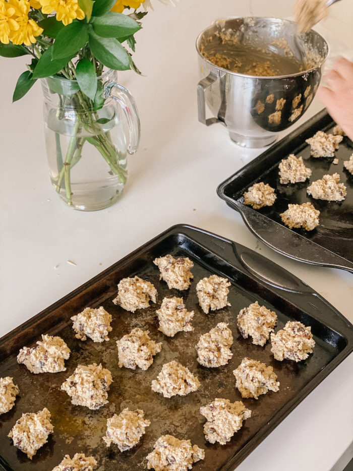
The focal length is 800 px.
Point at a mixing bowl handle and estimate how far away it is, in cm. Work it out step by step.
Location: (202, 98)
Edge pixels: (206, 125), (210, 72)
Apparent span = √((210 - 206)² + (125 - 72)²) = 53 px
True span ≈ 8.5 cm
Depth = focal length × true span / apparent span = 800 × 8.5 / 53 = 128.3 cm
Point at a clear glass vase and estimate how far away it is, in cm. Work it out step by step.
Location: (89, 140)
Edge pixels: (91, 210), (98, 78)
Apparent span = √((98 - 91)² + (210 - 78)²) = 132 px
True span ≈ 19.2 cm
Depth = focal length × true span / apparent span = 800 × 19.2 / 132 = 116.4 cm
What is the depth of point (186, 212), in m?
1.263
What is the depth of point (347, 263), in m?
1.133
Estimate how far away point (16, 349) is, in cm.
104.7
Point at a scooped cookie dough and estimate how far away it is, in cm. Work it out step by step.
Location: (45, 355)
Edge pixels: (17, 361), (69, 350)
Apparent span = √((69 - 17)² + (361 - 350)²) = 53 px
True span ≈ 6.9 cm
Depth = focal length × true span / apparent span = 800 × 6.9 / 53 = 104.2 cm
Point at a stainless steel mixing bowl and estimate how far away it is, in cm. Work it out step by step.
Location: (255, 93)
Edge pixels: (209, 125), (296, 24)
Apparent span = √((296 - 209)² + (125 - 24)²) = 133 px
True span ≈ 21.7 cm
Depth = focal length × true span / apparent span = 800 × 21.7 / 133 = 130.5 cm
